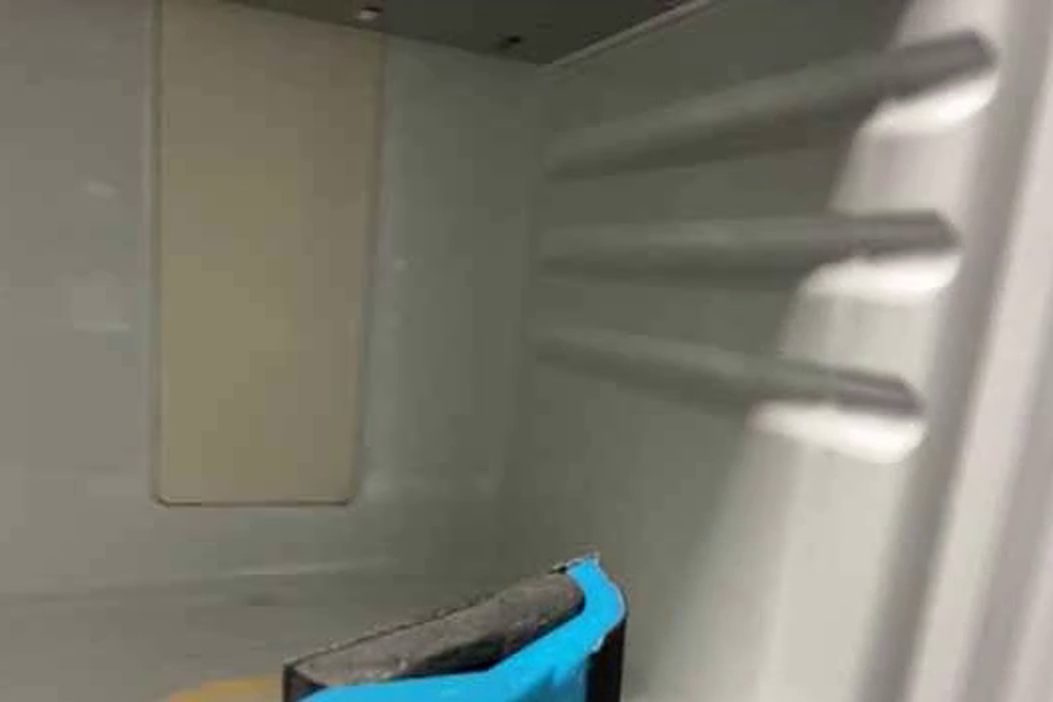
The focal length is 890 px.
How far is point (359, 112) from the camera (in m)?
0.465
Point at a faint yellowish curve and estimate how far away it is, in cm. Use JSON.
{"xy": [206, 699], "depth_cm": 31.7}
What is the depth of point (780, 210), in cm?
30.5
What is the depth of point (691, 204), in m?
0.357
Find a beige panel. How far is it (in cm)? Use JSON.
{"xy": [260, 262], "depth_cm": 46.1}
